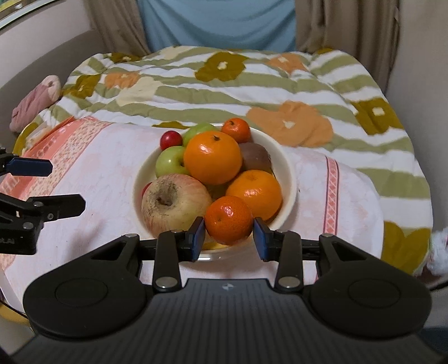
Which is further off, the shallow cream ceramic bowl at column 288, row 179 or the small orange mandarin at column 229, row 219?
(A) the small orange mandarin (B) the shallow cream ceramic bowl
(B) the shallow cream ceramic bowl

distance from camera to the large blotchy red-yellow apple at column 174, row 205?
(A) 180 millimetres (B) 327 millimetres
(A) 180 millimetres

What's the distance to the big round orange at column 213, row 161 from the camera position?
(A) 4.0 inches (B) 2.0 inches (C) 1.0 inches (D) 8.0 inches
(D) 8.0 inches

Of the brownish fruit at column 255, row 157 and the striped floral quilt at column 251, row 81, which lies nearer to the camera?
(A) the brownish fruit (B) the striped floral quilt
(A) the brownish fruit

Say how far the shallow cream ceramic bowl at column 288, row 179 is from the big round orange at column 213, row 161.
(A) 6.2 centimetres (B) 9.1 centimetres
(B) 9.1 centimetres

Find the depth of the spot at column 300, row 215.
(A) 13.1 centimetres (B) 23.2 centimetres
(B) 23.2 centimetres

